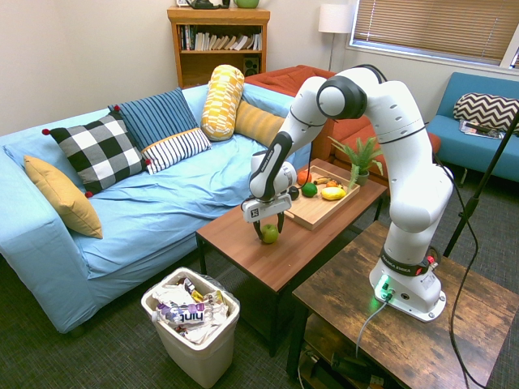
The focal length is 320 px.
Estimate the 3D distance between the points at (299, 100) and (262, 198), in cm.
32.7
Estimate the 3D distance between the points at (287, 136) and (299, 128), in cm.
4.1
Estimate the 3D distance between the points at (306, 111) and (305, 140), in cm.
9.0
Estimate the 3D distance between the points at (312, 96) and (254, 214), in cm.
50.4
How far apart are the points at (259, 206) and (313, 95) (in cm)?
48.1
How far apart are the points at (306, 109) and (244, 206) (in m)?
0.45
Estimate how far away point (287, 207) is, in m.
1.26
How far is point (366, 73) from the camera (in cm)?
80.1
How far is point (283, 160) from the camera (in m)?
0.97
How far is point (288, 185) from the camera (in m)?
1.09
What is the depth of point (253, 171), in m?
1.15
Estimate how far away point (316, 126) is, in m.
0.92
